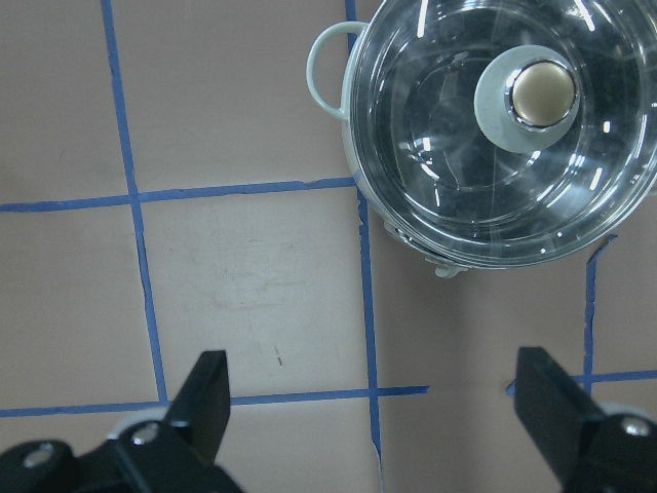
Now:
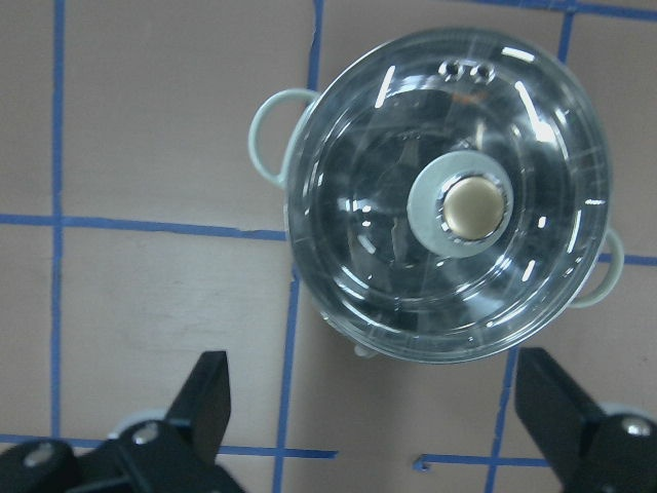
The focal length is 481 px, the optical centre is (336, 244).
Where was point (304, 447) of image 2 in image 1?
[395, 385]
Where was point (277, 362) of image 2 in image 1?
[357, 305]
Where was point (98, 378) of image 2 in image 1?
[193, 342]
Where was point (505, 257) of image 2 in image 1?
[577, 155]
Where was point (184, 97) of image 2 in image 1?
[232, 59]
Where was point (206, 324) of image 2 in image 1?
[285, 277]
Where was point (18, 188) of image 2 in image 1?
[96, 173]
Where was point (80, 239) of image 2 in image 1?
[157, 213]
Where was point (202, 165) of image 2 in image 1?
[259, 124]
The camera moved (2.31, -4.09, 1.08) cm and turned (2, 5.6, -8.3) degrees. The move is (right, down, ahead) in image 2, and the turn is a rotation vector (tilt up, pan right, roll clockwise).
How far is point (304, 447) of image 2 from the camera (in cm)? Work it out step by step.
Same point in image 1: (395, 385)
Lens distortion: small
Without the rotation = (395, 385) rotated by (-2, -5.6, 8.3) degrees = (326, 406)
Shift in y = 406 − 447 = -41 px
Pixels from centre = 406 − 244 = 162 px
Depth = (focal length × move down − pixels from centre × move ahead) / shift = (481 × (-4.09) − 162 × 1.08) / (-41) = (-1967.29 − 174.96) / (-41) = -2142.25 / (-41) = 52.2 cm
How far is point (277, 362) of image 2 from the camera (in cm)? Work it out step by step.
Same point in image 1: (357, 305)
Lens distortion: small
Without the rotation = (357, 305) rotated by (-2, -5.6, 8.3) degrees = (300, 321)
Shift in y = 321 − 362 = -41 px
Pixels from centre = 321 − 244 = 77 px
Depth = (focal length × move down − pixels from centre × move ahead) / shift = (481 × (-4.09) − 77 × 1.08) / (-41) = (-1967.29 − 83.16) / (-41) = -2050.45 / (-41) = 50.0 cm
